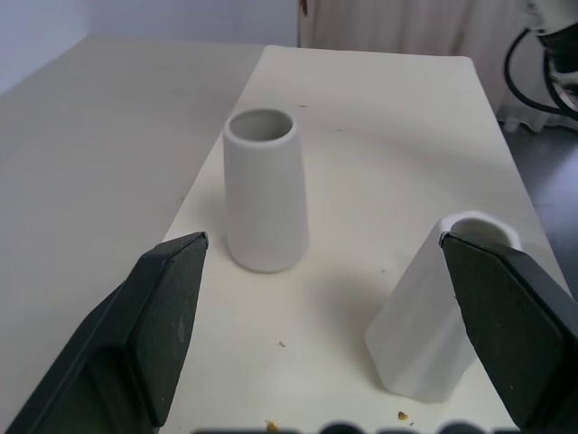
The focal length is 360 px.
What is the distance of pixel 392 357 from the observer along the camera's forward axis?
0.237 m

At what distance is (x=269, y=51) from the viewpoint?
715mm

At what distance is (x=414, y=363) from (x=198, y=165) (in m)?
0.354

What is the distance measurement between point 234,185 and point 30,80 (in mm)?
635

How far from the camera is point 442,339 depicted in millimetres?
206

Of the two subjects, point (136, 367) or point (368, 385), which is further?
point (368, 385)

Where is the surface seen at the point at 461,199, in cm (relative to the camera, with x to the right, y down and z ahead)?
(20.1, -2.1, 41.0)

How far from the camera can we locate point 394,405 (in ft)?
0.862

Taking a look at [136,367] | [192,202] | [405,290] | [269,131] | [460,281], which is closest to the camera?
[136,367]

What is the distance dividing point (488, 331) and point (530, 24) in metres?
0.339

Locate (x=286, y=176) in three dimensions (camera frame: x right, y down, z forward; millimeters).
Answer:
(-2, -32, 280)

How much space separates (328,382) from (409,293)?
0.117 metres

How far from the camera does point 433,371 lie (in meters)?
0.231

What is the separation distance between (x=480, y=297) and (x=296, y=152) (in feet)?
0.688

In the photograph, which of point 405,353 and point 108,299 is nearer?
point 108,299

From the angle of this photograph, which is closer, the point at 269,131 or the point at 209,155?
the point at 269,131

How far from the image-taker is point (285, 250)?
1.085 feet

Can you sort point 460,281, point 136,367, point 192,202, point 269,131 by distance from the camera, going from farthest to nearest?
point 192,202
point 269,131
point 460,281
point 136,367

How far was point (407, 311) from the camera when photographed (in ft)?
0.693

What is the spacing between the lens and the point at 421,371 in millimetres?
232

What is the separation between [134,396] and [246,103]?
55.8cm

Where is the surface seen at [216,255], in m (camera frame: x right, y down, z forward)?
(-0.074, 0.039, 0.365)

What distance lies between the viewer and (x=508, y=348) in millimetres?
72
